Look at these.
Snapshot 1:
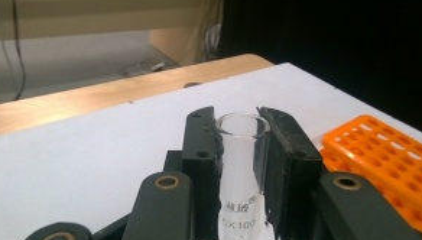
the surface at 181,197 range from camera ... 2.7in
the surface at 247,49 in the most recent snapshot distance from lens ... 62.7in
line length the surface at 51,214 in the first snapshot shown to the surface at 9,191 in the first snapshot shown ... 2.1in
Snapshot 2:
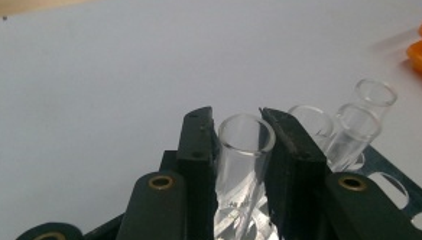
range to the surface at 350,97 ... 11.7in
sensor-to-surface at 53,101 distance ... 9.6in
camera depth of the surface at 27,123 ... 8.9in
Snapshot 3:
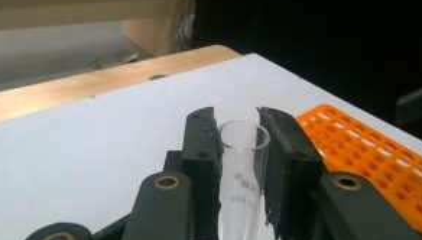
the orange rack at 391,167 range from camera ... 15.0in
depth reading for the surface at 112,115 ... 17.2in
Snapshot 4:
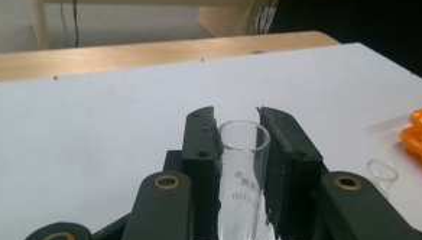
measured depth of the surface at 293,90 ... 17.7in
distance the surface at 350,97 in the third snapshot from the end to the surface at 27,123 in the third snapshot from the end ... 10.9in
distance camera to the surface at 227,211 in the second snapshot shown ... 3.7in
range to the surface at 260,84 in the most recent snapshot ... 17.5in
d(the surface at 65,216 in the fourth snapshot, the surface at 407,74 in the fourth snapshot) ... 24.1in
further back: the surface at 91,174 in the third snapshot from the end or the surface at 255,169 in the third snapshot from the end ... the surface at 91,174 in the third snapshot from the end
